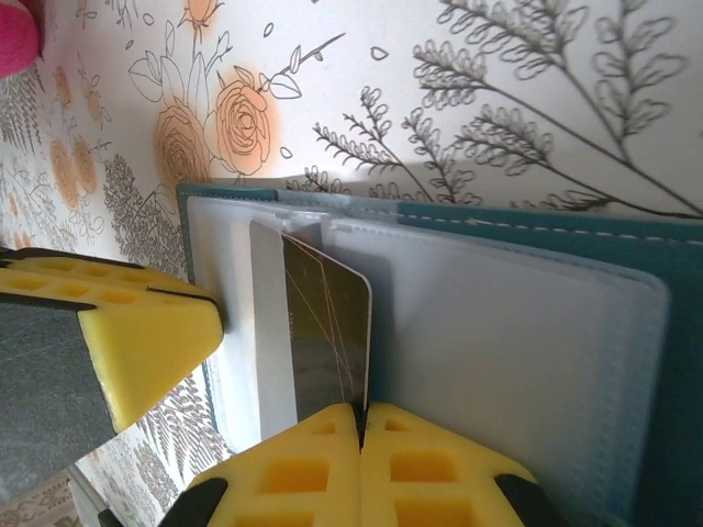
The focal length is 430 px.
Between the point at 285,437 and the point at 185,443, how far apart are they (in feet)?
0.604

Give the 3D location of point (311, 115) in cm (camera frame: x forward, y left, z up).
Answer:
(10.4, 1.0, 3.6)

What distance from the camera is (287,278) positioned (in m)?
0.110

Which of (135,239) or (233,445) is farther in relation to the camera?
(135,239)

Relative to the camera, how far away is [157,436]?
0.260m

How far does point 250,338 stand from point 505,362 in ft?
0.280

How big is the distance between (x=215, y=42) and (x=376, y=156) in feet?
0.215

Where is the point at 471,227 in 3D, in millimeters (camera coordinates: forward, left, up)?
(78, -21, 6)

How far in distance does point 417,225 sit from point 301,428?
0.147ft

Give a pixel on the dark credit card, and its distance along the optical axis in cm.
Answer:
(324,329), 10.1 cm

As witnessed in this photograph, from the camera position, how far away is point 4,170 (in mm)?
359

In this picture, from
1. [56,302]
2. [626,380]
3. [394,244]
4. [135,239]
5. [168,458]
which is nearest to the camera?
[626,380]

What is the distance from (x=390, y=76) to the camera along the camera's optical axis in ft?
0.282

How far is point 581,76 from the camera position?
0.210 ft

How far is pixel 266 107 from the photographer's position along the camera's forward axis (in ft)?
0.374

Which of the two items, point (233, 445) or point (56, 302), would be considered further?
point (233, 445)

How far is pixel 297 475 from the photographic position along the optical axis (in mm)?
71

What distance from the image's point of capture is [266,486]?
66 millimetres
